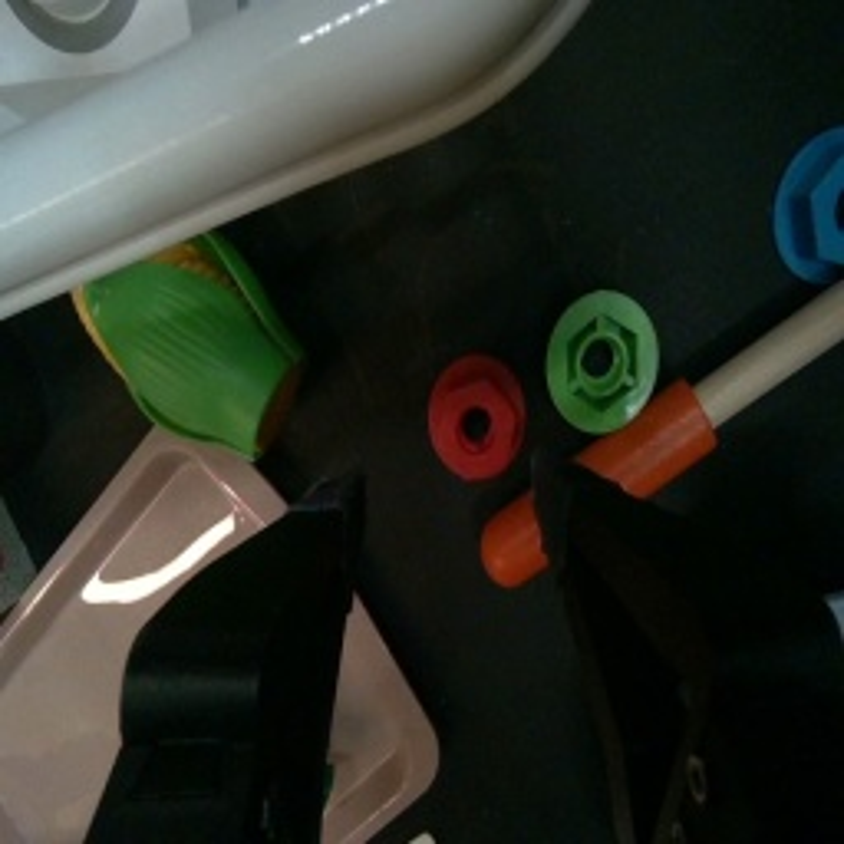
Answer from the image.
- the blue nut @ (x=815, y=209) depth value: 0.152 metres
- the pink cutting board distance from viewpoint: 0.231 metres
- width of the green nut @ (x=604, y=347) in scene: 0.034 metres
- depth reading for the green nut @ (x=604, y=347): 0.170 metres
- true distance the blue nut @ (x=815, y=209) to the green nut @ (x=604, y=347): 0.066 metres
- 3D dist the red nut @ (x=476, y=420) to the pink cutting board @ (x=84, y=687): 0.200 metres
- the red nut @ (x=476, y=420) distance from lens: 0.184 metres
